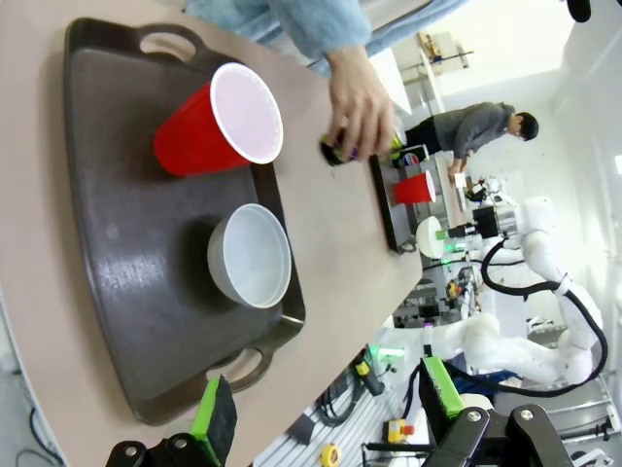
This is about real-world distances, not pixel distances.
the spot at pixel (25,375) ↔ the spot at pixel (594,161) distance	5.279m
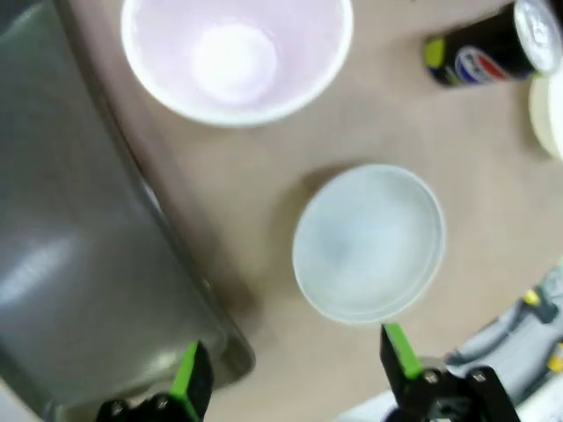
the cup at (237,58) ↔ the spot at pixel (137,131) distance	0.088m
